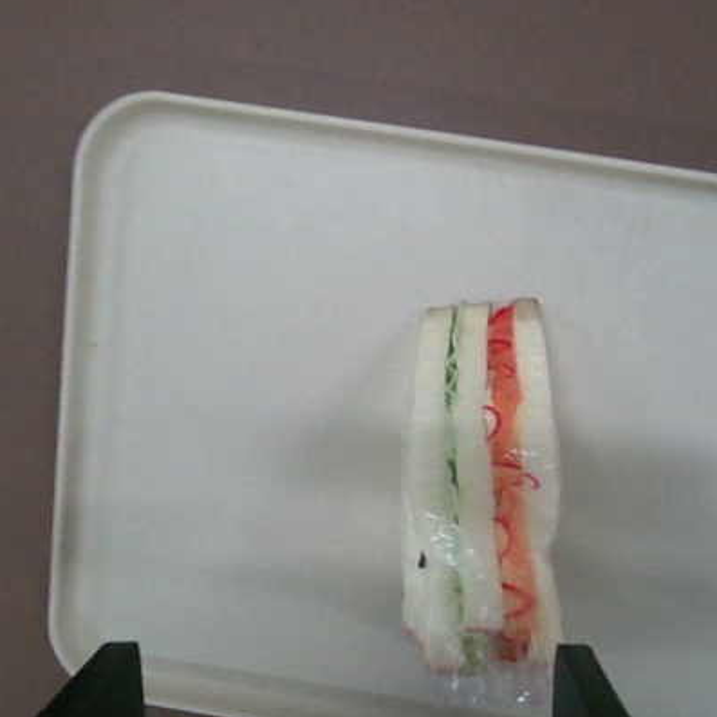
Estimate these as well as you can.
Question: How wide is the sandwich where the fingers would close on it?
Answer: 0.055 m.

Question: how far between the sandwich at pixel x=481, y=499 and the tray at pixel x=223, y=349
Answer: 0.130 m.

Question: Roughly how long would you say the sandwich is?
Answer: 0.137 m.

